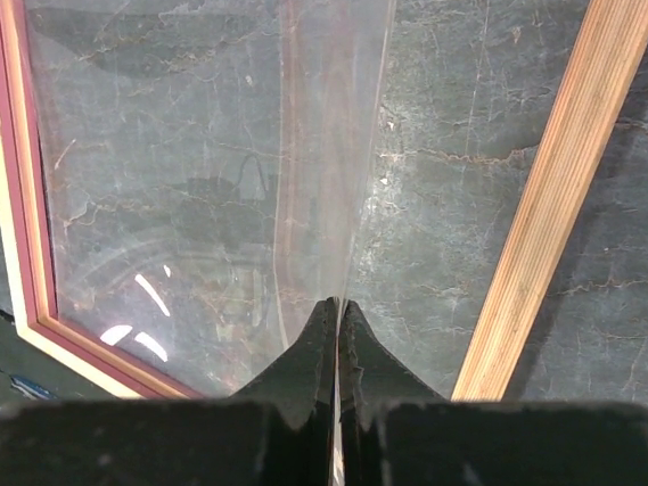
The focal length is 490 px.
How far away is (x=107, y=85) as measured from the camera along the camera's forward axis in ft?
0.92

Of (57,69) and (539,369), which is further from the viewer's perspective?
(57,69)

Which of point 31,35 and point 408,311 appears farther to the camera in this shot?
point 31,35

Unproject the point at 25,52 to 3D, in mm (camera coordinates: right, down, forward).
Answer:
(-180, -115, 306)

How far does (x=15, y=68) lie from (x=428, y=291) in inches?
10.96

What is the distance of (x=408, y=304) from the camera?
0.23 m

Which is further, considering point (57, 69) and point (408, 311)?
point (57, 69)

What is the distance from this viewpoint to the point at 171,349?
0.33 meters

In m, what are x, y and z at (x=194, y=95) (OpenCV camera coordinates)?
(-0.065, -0.074, 0.252)

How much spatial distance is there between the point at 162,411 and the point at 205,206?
24.7 cm

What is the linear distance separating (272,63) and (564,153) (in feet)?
0.43

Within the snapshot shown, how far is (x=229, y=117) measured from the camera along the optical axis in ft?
0.81

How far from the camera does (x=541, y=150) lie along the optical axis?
177mm

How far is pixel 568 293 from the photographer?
19.1 centimetres

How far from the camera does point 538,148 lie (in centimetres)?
18.1

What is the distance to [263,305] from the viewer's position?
27.4 centimetres

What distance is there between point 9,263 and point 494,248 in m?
0.33
